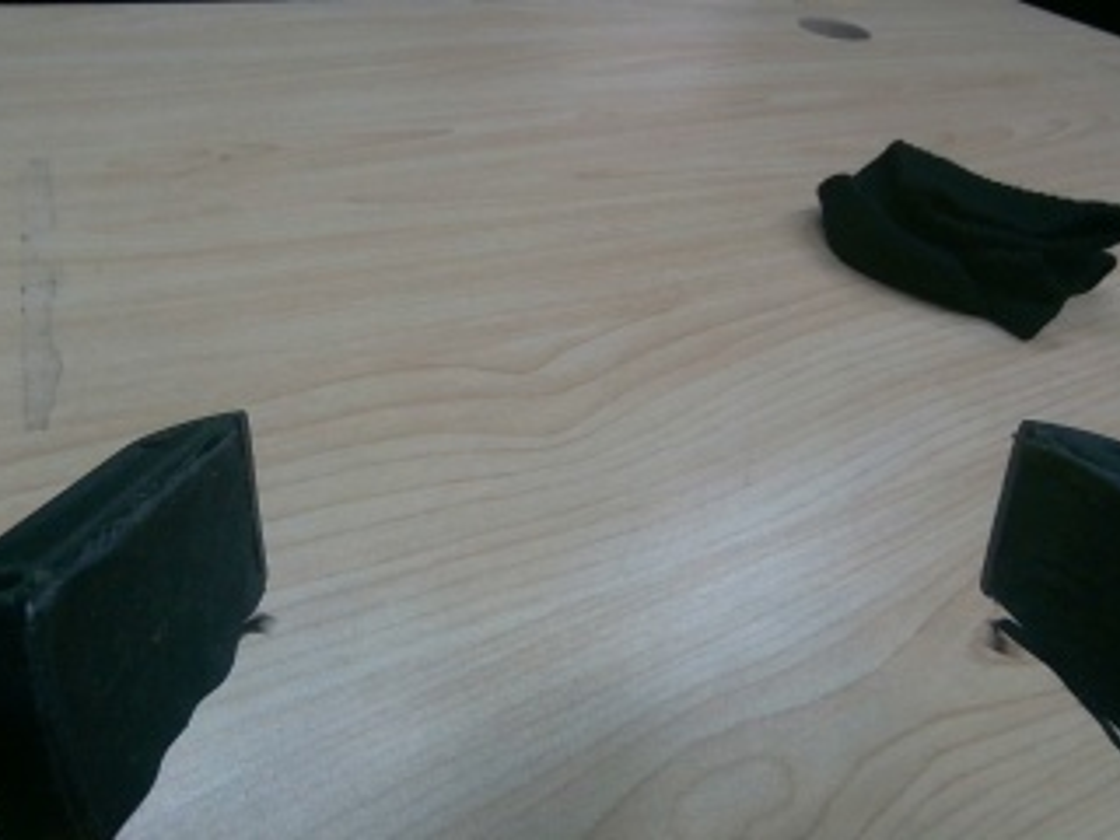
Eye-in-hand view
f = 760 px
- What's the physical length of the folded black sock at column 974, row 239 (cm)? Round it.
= 10
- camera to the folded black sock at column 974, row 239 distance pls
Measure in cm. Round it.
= 25
